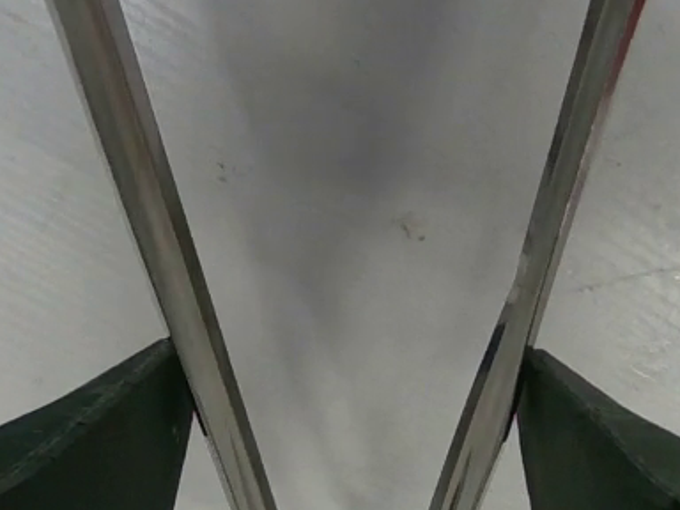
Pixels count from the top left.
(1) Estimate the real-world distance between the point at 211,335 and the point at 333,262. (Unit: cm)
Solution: about 3.8 centimetres
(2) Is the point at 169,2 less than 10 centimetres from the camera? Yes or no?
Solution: no
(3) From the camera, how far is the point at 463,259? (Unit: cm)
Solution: about 17.6 centimetres
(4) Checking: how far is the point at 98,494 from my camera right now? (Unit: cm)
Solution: about 10.2 centimetres
